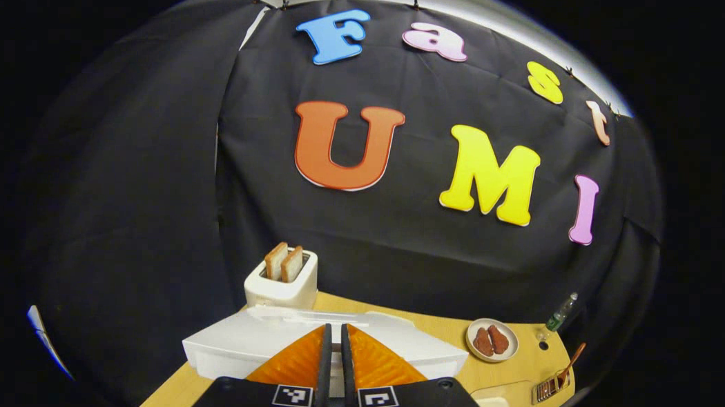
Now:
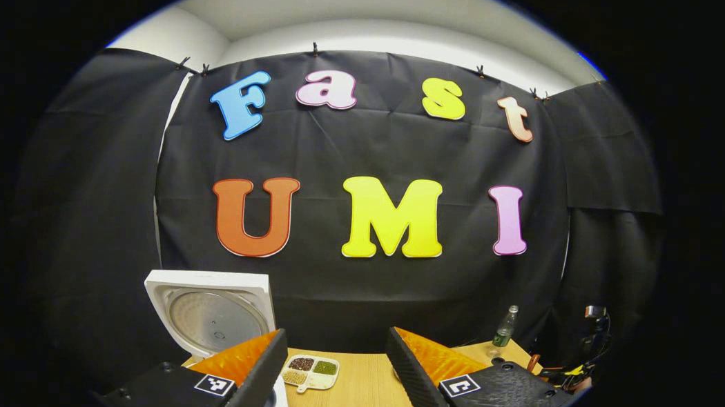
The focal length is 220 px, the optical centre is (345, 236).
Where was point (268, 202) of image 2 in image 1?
[364, 131]
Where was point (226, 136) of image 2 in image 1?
[317, 61]
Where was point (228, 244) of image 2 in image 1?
[306, 171]
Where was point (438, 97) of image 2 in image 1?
[541, 79]
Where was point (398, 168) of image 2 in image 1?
[505, 130]
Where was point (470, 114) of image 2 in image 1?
[566, 103]
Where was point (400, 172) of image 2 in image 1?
[506, 133]
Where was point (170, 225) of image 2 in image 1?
[232, 145]
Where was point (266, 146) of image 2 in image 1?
[367, 75]
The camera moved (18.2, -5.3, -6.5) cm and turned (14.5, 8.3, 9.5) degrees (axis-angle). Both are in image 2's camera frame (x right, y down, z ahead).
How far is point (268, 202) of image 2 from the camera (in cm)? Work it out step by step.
Match in image 1: (364, 131)
Lens distortion: too large to triangulate
Depth ≈ 69.2 cm
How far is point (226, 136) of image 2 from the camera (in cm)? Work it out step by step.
Match in image 1: (317, 61)
Lens distortion: too large to triangulate
Depth ≈ 65.6 cm
